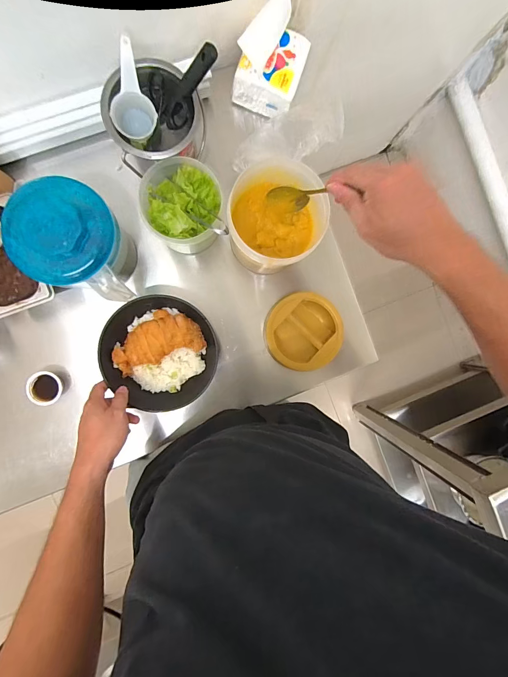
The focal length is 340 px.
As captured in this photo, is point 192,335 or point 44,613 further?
point 192,335

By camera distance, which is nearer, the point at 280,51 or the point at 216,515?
the point at 216,515

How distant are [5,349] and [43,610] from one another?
44.7 centimetres

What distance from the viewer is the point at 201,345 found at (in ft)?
1.818

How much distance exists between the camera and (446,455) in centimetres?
84.5

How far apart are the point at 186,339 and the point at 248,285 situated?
0.271 metres

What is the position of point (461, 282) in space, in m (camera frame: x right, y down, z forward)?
(0.197, -0.053, 0.321)

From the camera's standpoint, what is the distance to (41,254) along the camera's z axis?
421 millimetres

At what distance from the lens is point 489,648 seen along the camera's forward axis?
0.516 feet

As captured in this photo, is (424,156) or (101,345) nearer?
(101,345)

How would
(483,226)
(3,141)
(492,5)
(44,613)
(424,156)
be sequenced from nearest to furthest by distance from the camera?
(44,613) → (3,141) → (492,5) → (483,226) → (424,156)

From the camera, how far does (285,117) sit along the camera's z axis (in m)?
0.564

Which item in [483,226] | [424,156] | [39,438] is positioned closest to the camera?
[39,438]

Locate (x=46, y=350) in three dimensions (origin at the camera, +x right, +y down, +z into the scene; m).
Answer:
(-0.396, 0.024, 0.647)

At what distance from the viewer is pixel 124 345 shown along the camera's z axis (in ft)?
1.824

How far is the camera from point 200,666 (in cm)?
18.8

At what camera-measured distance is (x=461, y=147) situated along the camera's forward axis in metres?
1.117

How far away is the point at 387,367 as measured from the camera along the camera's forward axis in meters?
1.355

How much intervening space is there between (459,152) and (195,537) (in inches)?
54.13

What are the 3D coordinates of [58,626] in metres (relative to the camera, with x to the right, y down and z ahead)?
(-0.188, 0.277, 0.325)

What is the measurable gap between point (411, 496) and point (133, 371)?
1.170m

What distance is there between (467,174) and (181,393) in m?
1.198

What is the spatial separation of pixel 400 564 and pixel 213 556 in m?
0.128
